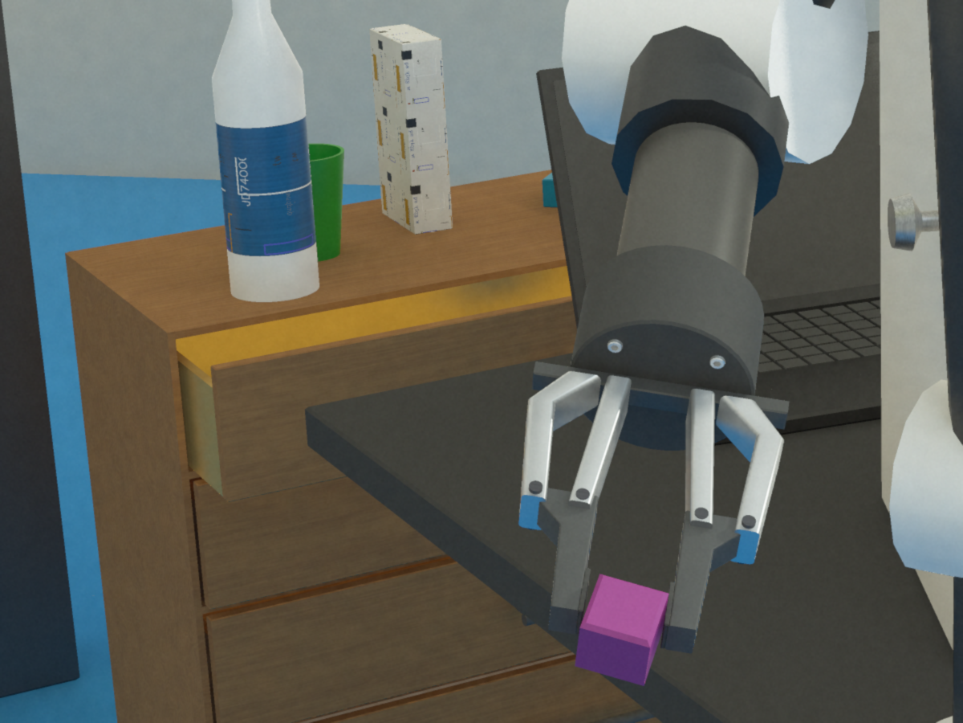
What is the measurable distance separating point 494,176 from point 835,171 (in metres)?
3.135

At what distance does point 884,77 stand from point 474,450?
0.376m

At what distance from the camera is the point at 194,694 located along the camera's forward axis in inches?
84.49

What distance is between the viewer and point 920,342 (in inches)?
50.73

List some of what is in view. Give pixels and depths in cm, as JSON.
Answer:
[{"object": "cube", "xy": [621, 630], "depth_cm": 74.4}]

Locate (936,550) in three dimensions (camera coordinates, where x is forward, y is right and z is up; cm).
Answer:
(101.8, 18.7, -7.8)

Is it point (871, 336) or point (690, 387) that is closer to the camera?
point (690, 387)

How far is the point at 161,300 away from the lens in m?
2.112

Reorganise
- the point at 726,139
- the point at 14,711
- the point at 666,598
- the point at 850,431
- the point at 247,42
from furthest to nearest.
the point at 14,711 > the point at 247,42 > the point at 850,431 > the point at 726,139 > the point at 666,598

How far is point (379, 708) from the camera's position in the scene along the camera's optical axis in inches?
86.29

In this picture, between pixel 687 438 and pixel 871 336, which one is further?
pixel 871 336

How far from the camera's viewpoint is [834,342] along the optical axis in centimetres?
169.7

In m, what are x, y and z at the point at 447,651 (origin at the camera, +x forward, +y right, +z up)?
(2.203, -0.030, -0.257)

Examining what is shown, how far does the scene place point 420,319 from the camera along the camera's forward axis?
7.727ft

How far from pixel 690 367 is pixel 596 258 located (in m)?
0.925

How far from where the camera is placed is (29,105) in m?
5.215

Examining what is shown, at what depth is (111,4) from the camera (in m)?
5.074

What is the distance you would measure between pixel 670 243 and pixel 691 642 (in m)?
0.154
